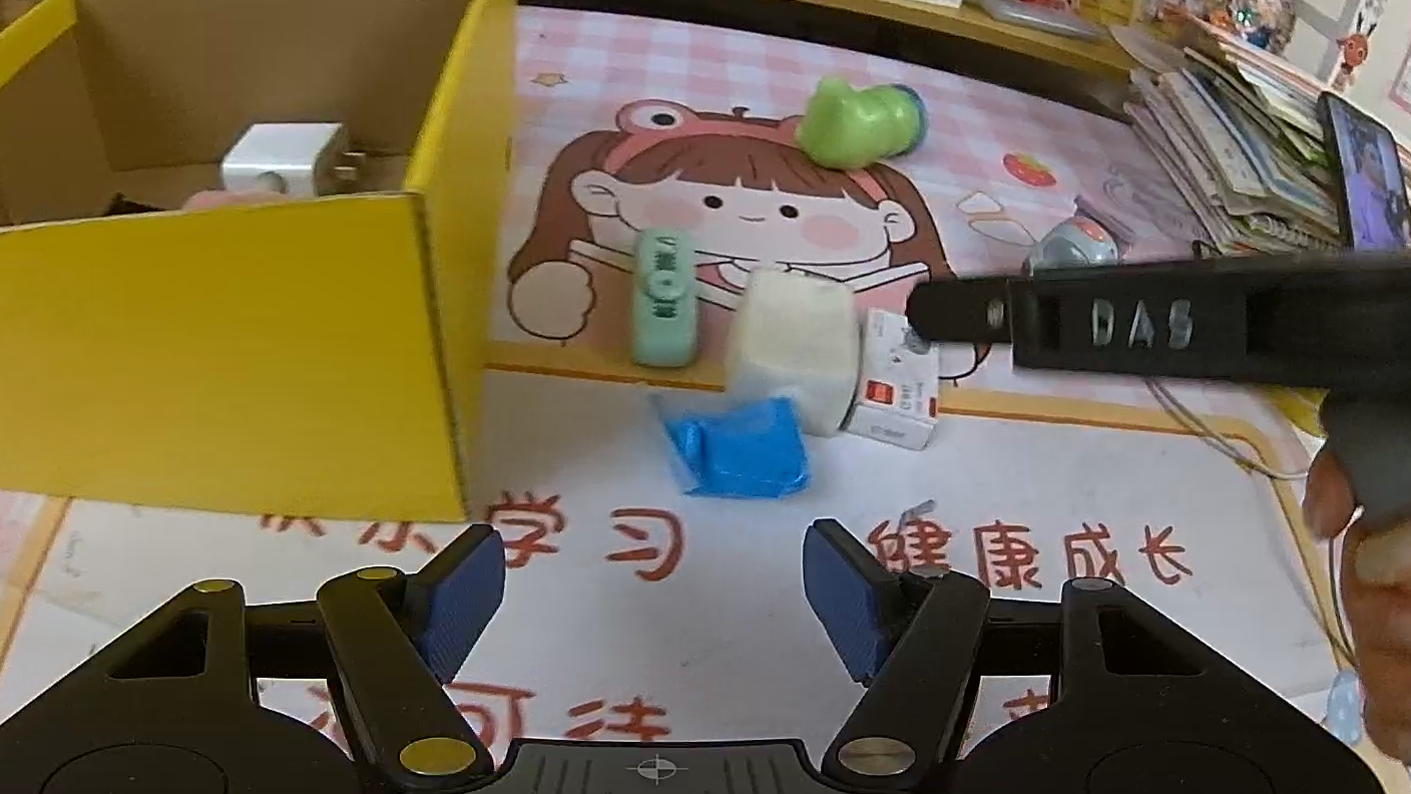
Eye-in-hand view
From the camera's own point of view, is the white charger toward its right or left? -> left
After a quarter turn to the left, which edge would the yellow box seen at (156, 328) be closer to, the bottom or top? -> bottom
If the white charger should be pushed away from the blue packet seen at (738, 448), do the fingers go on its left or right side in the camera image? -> right
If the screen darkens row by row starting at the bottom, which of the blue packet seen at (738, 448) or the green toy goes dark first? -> the blue packet
